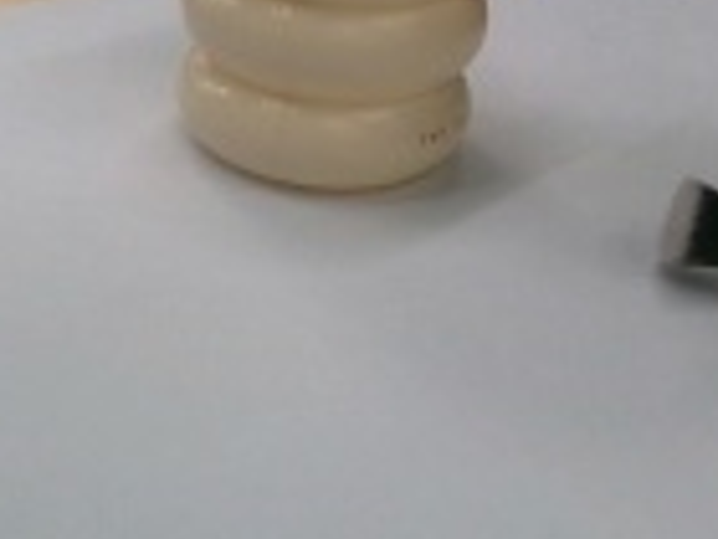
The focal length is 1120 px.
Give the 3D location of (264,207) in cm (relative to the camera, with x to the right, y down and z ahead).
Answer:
(-3.2, -2.0, 36.2)

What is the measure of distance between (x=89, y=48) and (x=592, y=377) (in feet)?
0.841

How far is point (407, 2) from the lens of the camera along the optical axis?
1.118 feet

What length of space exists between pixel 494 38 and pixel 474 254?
7.62 inches

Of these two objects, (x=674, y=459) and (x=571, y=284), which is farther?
(x=571, y=284)

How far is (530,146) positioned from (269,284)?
0.475 ft

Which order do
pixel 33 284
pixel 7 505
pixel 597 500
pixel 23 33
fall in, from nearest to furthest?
pixel 7 505, pixel 597 500, pixel 33 284, pixel 23 33

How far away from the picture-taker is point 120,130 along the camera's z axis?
0.394 meters

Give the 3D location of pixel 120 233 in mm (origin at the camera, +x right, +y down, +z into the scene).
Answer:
(-74, -11, 336)

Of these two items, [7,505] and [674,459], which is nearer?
[7,505]

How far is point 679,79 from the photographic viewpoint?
501 mm

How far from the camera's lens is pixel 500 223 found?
0.374 meters

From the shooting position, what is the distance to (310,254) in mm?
342

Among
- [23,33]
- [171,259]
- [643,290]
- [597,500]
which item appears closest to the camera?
[597,500]

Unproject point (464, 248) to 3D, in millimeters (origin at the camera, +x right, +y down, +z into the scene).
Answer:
(31, -7, 356)

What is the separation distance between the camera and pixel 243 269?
0.329 m

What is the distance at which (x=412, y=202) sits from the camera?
1.239ft

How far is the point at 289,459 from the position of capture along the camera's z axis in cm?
26.3

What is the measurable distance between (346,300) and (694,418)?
9.4 centimetres

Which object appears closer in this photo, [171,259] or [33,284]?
[33,284]

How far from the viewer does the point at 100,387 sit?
0.901 ft

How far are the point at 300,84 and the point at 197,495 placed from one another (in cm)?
15.0

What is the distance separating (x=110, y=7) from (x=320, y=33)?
7.74 inches
